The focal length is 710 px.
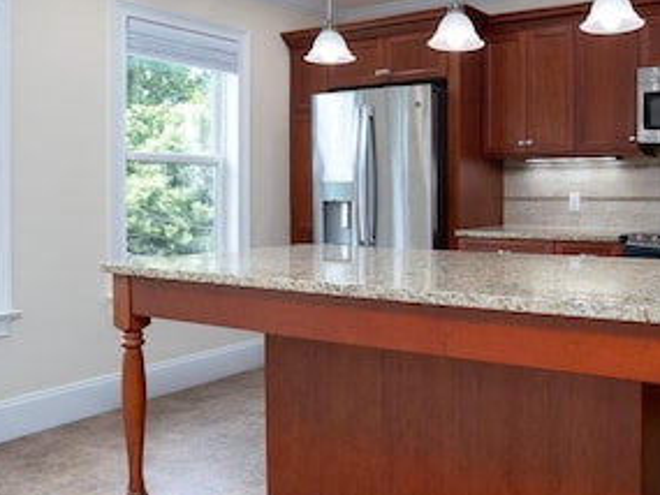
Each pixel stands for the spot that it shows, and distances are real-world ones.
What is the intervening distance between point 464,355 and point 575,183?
284cm

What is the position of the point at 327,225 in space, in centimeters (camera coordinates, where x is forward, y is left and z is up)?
(456, -1, 15)

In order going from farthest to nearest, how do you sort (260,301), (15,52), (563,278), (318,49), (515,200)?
(515,200) → (15,52) → (318,49) → (260,301) → (563,278)

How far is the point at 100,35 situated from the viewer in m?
3.93

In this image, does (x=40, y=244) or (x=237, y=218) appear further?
(x=237, y=218)

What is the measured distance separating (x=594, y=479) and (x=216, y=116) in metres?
3.43

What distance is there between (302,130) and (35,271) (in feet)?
6.12

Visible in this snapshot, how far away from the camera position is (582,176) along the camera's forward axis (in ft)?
13.8

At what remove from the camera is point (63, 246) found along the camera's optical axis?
3.89 meters

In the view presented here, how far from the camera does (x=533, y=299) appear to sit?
1569mm

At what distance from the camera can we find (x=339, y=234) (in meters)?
4.50

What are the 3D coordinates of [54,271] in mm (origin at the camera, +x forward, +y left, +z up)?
(3867, 1315, -103)

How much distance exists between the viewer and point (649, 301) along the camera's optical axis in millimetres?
1446

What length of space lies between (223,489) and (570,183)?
8.72ft

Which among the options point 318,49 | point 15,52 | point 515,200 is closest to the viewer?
point 318,49

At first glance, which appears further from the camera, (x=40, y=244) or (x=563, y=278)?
(x=40, y=244)

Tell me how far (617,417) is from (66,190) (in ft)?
9.78

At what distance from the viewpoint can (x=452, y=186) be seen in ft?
13.5

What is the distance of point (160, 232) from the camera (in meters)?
4.39

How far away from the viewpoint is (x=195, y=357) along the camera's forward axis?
4.53 metres

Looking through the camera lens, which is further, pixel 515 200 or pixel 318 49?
pixel 515 200

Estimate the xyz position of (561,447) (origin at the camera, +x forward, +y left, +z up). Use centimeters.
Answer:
(197, -66, -56)

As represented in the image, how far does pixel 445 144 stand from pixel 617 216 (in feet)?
3.71
